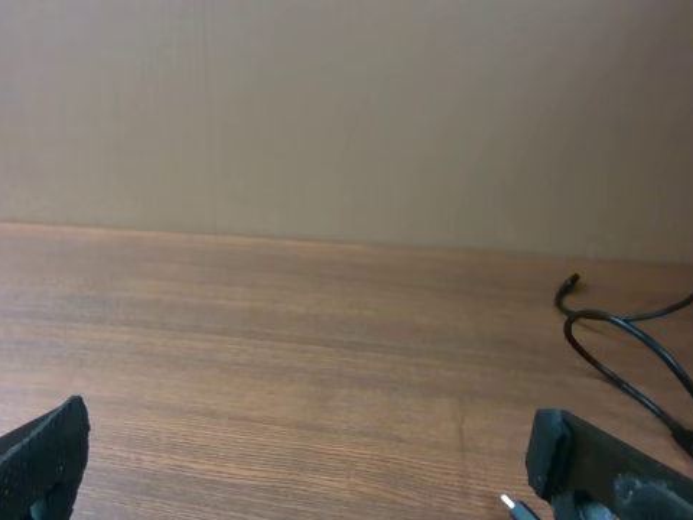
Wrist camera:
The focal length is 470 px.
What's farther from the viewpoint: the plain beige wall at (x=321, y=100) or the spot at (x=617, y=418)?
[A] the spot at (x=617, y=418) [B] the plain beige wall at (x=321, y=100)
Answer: [B] the plain beige wall at (x=321, y=100)
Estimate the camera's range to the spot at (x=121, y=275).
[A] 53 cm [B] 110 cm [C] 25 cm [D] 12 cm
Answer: [A] 53 cm
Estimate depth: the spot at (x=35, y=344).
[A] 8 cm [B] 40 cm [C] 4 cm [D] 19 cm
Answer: [B] 40 cm
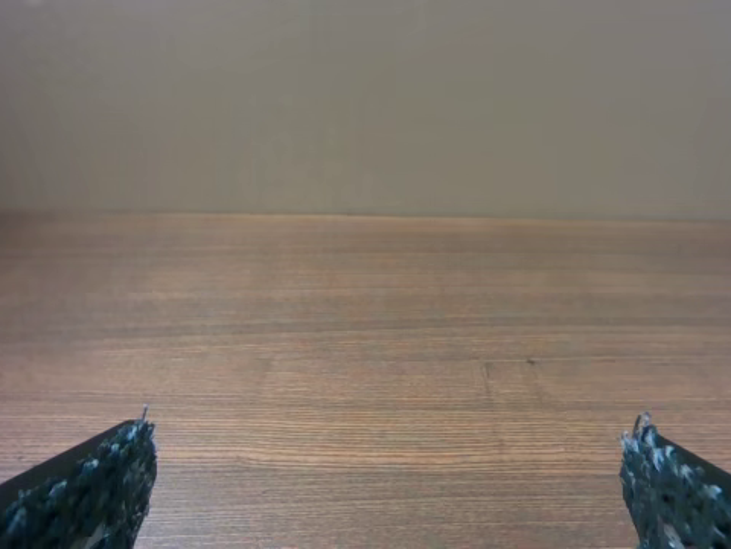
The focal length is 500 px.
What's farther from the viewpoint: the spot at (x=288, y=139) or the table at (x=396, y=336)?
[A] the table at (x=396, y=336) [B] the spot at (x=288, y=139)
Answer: [B] the spot at (x=288, y=139)
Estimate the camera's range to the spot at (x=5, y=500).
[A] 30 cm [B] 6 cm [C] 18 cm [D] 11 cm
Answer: [B] 6 cm
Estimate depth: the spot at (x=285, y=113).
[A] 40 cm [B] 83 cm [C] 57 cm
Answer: [C] 57 cm
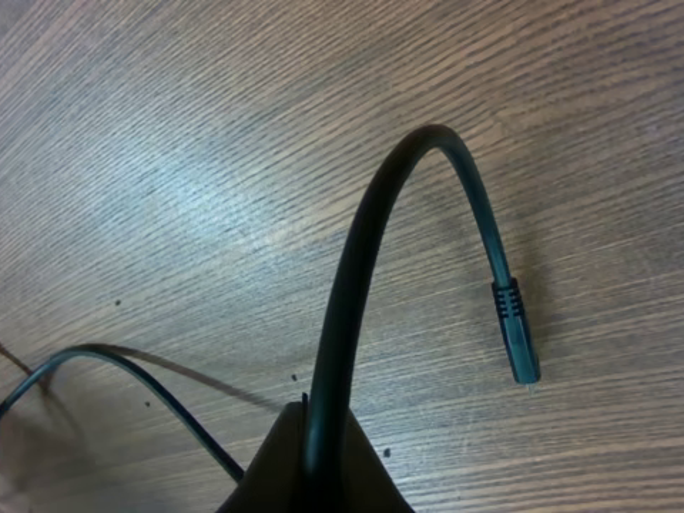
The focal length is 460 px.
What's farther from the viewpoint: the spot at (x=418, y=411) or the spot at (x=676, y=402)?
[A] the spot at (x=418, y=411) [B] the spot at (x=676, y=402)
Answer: [A] the spot at (x=418, y=411)
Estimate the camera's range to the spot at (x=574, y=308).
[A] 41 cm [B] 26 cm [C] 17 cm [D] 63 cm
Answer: [C] 17 cm
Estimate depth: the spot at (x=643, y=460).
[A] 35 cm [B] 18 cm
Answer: [B] 18 cm
